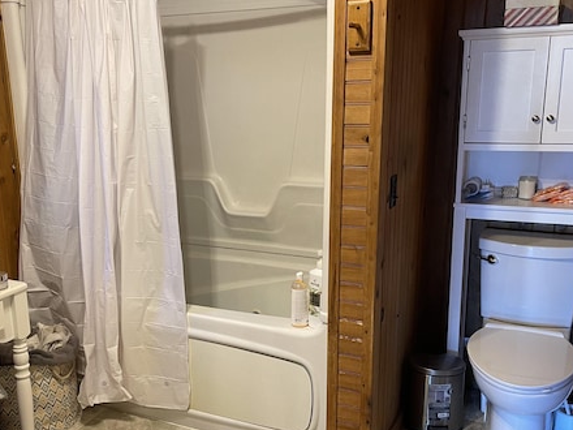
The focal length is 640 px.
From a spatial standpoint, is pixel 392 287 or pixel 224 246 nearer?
pixel 392 287

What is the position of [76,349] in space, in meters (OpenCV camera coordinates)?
(-0.90, 0.57, 2.66)

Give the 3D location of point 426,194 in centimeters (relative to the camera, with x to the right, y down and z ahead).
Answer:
(62, -9, 290)

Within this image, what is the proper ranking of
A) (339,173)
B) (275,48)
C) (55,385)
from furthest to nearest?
(275,48) → (55,385) → (339,173)

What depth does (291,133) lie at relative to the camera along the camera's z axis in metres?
3.22

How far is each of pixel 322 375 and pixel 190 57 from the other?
1.82 meters

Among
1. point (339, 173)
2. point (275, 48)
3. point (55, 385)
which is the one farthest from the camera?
point (275, 48)

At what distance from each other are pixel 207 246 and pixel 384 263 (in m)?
1.43

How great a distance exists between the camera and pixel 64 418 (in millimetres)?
2619

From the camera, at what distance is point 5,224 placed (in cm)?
271

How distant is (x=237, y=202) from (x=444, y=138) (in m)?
1.11

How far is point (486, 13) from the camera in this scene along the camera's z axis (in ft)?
9.03

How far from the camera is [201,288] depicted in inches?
132

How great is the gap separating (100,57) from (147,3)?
0.27 metres

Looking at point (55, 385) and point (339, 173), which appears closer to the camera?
point (339, 173)

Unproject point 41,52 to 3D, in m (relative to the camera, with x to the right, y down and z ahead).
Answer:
(-0.98, -0.64, 2.53)

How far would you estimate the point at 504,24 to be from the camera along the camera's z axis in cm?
260

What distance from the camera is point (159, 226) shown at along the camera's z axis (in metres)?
2.48

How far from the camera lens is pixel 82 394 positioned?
2617 mm

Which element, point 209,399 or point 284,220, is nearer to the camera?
point 209,399

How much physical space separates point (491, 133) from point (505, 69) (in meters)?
0.25

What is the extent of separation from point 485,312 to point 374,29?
141 cm

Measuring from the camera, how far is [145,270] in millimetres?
2517
